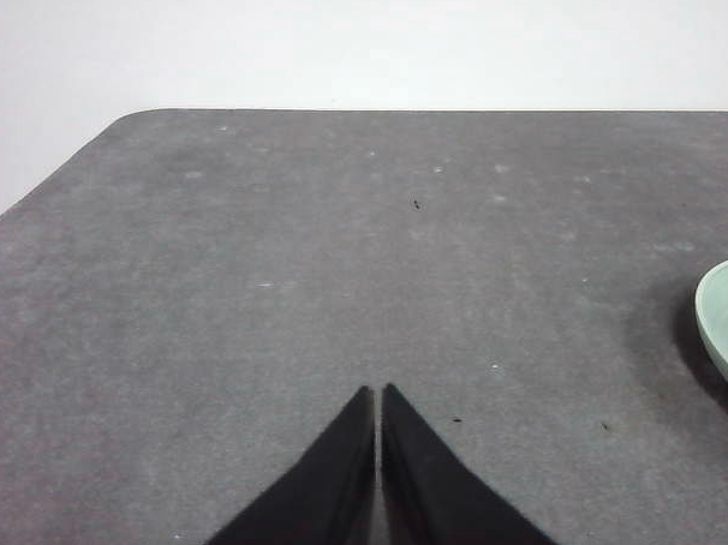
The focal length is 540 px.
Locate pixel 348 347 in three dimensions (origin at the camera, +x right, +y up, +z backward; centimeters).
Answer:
(-0.9, -4.4, -31.6)

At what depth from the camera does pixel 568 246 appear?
1.358 ft

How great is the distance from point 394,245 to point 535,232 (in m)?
0.115

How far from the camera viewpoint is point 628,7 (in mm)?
635

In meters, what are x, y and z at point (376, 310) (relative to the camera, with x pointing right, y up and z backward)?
(0.008, -0.024, -0.346)

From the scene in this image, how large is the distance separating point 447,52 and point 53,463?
0.591 meters

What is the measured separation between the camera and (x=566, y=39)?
65.2 cm

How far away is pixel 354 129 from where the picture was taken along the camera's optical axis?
640mm

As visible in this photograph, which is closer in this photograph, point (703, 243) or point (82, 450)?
point (82, 450)

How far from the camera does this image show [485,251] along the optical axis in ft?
1.334

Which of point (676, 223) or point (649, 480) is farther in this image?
point (676, 223)

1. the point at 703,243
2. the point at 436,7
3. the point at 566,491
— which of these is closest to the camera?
the point at 566,491

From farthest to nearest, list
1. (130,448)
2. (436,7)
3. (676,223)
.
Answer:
(436,7) → (676,223) → (130,448)

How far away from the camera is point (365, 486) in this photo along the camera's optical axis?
0.101m

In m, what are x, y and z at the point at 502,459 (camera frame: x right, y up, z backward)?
(0.064, -0.086, -0.251)

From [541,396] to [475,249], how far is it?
0.496 ft

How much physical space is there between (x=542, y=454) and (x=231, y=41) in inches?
23.08

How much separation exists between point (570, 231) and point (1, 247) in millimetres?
432

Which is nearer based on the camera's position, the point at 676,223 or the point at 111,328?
the point at 111,328

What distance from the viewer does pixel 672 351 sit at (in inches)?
12.33

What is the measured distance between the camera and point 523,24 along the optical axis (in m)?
0.643

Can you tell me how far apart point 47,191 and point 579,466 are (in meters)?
0.476

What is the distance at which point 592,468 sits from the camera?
246mm
